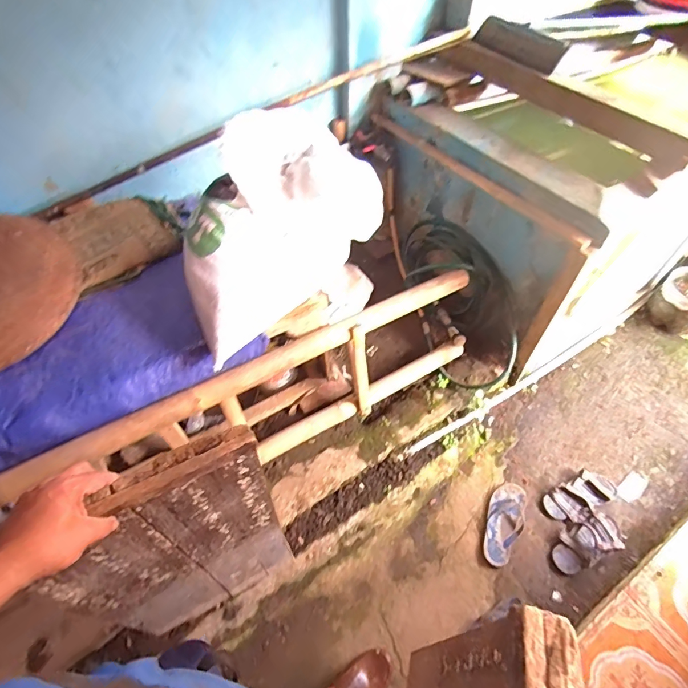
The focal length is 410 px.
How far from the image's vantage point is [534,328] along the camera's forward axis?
4.649 ft

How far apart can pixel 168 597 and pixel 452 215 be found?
1.49 metres

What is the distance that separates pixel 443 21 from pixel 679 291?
150.6cm

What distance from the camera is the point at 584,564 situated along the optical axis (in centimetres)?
124.8

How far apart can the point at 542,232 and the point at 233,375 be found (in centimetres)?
105.8

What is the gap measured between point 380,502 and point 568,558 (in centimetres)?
59.6

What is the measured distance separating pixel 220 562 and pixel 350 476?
1.863 feet

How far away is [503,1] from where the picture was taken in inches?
58.50

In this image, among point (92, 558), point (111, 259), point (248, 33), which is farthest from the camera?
point (248, 33)

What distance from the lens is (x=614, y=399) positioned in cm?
169.0

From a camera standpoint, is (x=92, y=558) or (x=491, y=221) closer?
(x=92, y=558)

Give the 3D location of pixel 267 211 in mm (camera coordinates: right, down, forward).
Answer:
(-193, -333, 1033)

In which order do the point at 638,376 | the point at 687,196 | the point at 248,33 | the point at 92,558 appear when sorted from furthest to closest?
the point at 638,376
the point at 687,196
the point at 248,33
the point at 92,558

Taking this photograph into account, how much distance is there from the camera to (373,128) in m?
1.68

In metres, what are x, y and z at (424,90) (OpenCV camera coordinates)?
(0.290, -0.917, 1.482)

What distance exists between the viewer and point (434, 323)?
1.72m

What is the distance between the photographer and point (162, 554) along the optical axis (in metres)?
0.68

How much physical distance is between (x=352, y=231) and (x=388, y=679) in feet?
3.99

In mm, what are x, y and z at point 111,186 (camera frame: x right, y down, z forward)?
(-756, -513, 1333)

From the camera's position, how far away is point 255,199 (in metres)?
1.02

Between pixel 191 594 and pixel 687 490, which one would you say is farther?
pixel 687 490

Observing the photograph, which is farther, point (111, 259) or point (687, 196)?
point (687, 196)

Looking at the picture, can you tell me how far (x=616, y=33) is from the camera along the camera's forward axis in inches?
66.45
